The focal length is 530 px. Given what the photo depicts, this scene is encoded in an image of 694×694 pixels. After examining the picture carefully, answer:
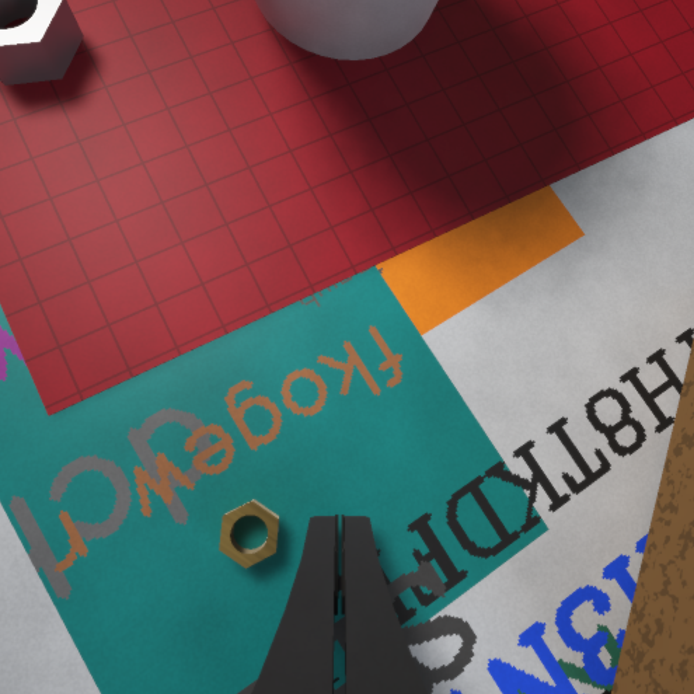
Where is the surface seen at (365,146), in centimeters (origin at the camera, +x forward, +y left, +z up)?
(15.3, -0.5, 5.8)

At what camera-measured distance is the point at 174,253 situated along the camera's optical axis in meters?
0.140

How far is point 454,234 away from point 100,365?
0.330 feet

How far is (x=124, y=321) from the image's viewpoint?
5.30 inches

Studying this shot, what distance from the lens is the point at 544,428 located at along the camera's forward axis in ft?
0.461

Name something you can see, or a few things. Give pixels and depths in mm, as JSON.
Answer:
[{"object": "nut", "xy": [244, 553], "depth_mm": 120}]

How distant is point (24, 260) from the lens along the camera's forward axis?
135 millimetres

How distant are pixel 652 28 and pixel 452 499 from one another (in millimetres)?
165

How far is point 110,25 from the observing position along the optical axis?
152 millimetres

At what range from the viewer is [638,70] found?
16.9 cm

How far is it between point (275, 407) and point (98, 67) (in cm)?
10.7

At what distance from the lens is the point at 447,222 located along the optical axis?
15.0cm

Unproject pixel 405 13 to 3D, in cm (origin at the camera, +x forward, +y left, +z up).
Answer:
(14.3, -1.6, 9.0)

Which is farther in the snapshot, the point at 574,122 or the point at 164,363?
the point at 574,122

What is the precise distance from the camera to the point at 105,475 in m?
0.127

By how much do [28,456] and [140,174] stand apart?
0.077m
